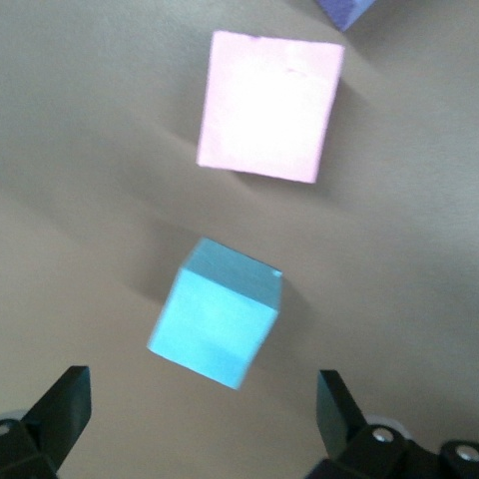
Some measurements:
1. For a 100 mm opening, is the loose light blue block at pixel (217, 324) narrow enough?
Yes
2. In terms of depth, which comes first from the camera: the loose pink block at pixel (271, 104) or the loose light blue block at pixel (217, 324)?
loose pink block
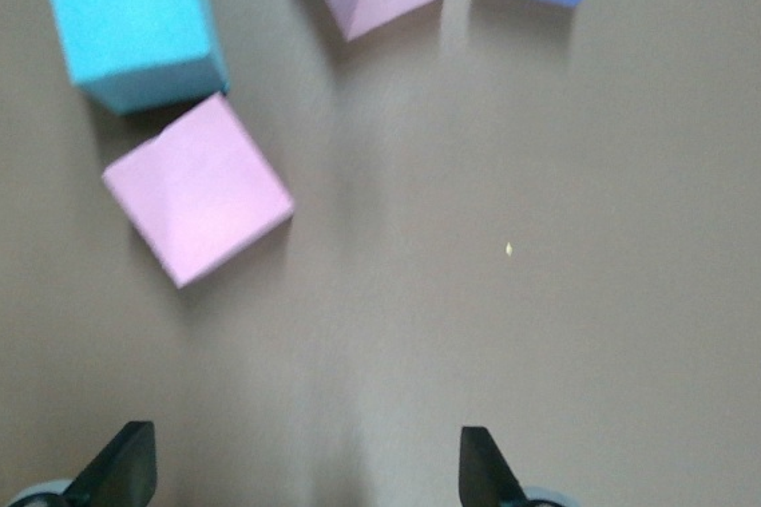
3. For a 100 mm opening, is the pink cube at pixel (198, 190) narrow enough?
Yes
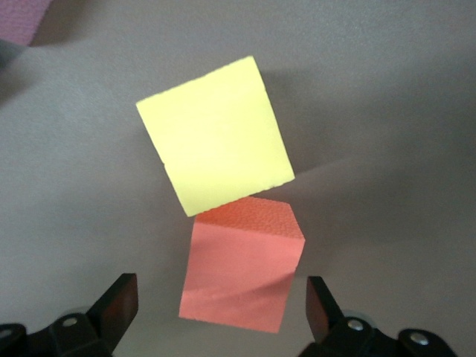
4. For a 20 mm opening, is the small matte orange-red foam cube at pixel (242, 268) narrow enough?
No
